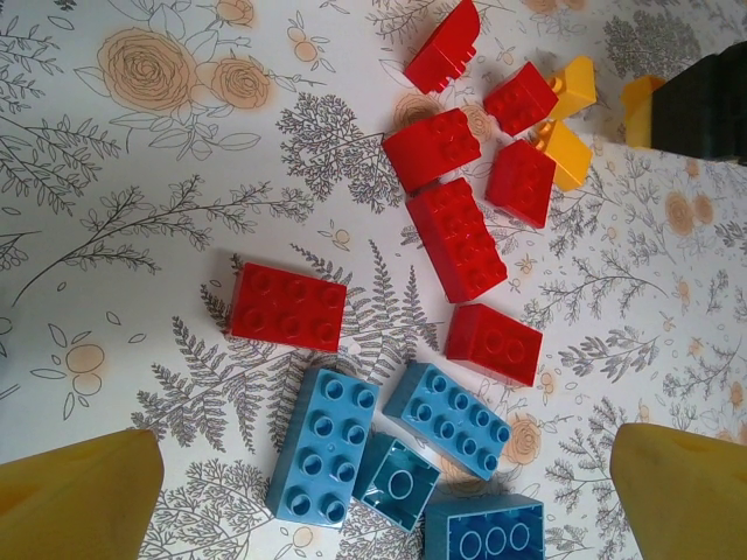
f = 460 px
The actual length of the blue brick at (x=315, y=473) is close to 6 cm.
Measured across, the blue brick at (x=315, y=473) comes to 3 cm.
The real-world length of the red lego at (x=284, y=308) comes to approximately 5 cm.
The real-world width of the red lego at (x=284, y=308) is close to 3 cm.
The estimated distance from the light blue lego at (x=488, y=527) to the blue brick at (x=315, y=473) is 10 cm.
